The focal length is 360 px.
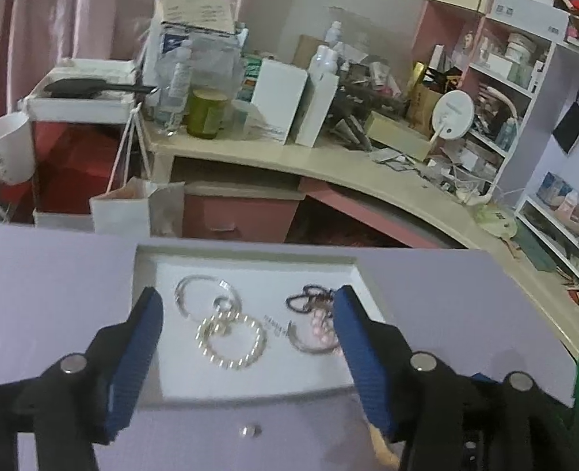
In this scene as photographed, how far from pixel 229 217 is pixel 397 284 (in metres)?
0.458

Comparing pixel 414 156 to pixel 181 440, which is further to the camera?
pixel 414 156

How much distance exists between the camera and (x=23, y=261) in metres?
0.316

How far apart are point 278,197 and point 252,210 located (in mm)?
69

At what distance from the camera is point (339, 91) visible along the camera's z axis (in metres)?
0.999

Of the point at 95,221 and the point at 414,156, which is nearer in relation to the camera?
the point at 95,221

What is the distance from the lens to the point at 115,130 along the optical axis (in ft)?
2.466

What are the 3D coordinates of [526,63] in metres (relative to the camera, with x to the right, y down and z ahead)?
(0.762, -0.508, 0.824)

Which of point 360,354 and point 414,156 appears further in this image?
point 414,156

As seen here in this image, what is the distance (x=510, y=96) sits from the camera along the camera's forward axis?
872mm

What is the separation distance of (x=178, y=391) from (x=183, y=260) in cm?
16.5

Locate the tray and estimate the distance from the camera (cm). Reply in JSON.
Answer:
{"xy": [251, 394], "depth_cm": 30.5}

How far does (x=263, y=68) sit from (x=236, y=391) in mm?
668

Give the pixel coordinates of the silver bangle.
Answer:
(202, 296)

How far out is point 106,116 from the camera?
0.536 meters

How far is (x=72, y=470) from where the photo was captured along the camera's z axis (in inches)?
1.78

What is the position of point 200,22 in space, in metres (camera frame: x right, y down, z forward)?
(-0.196, -0.488, 0.686)

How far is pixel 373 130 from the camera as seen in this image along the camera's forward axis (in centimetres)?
101.1

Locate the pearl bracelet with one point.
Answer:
(233, 342)

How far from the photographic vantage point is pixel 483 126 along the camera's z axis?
3.140ft
